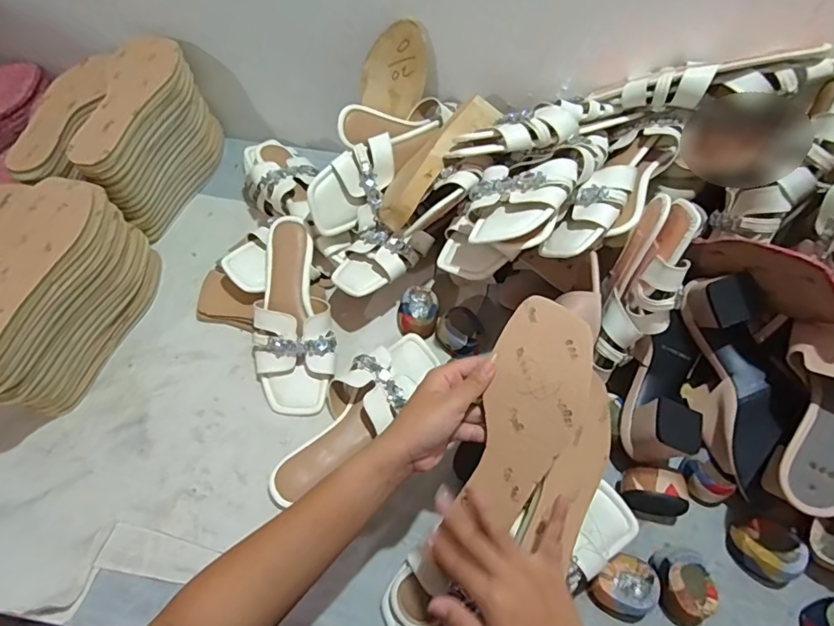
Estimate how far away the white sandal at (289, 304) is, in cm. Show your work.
Edges: (294, 217), (294, 415)
Physical size: about 24.4 cm
Size in pixels = 415 - 217 = 198 px
Focal length: about 500 px
Distance from the camera = focal length * physical size / size in pixels = 500 * 24.4 / 198 = 61.6 cm
